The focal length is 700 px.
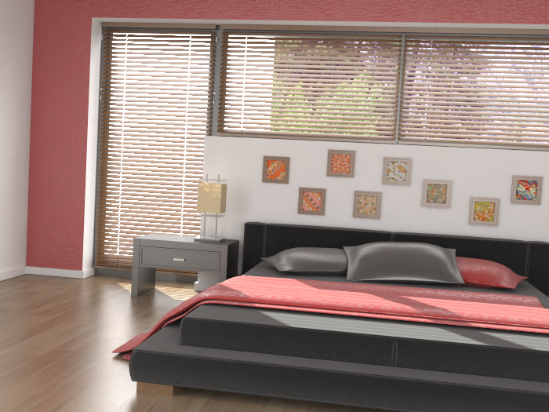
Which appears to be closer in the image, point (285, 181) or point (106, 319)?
point (106, 319)

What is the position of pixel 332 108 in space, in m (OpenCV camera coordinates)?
(0.45, -0.76, 5.44)

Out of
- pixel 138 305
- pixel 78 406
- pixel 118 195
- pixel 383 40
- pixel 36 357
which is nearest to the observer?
pixel 78 406

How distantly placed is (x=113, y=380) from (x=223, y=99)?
9.87ft

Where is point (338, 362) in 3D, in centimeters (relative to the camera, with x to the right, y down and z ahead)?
(27, 65, 289)

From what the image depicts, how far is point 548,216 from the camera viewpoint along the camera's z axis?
4973 mm

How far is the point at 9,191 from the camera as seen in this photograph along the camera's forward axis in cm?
539

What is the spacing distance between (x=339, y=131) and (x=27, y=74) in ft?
8.33

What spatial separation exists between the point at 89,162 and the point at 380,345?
11.5ft

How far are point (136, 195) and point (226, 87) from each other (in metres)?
1.16

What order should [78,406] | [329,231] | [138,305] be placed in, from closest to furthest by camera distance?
[78,406]
[138,305]
[329,231]

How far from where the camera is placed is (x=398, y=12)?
5.16 m

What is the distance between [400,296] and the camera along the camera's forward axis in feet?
11.8

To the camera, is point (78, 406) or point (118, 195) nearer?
point (78, 406)

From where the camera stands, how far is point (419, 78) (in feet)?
17.5

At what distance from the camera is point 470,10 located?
509 centimetres

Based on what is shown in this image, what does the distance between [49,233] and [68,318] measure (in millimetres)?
1643

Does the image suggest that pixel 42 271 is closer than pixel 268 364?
No

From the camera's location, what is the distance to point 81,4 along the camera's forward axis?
5.54 m

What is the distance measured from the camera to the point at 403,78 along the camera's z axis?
5352 mm

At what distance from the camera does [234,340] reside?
299cm

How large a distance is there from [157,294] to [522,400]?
306 cm

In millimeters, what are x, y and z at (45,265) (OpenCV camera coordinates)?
(-1895, 492, 5684)
